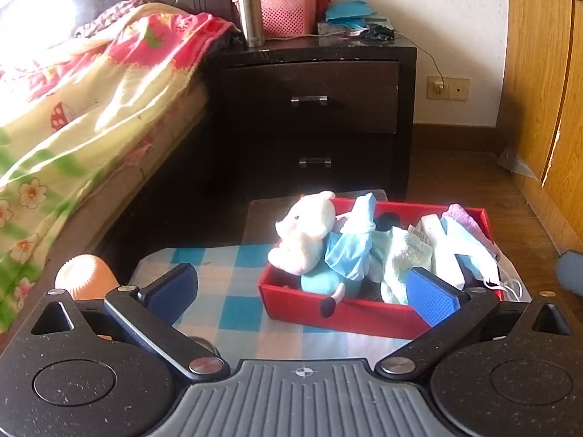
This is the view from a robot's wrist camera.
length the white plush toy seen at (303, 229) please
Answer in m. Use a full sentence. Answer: The maximum extent of the white plush toy seen at (303, 229) is roughly 0.10 m.
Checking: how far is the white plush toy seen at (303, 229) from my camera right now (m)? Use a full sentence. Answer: As far as I can tell, the white plush toy seen at (303, 229) is 0.36 m from the camera.
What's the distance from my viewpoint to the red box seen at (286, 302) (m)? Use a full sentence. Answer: The image puts the red box seen at (286, 302) at a depth of 0.36 m.
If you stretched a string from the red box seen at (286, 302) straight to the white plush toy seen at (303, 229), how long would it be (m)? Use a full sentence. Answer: The real-world distance between the red box seen at (286, 302) and the white plush toy seen at (303, 229) is approximately 0.09 m.
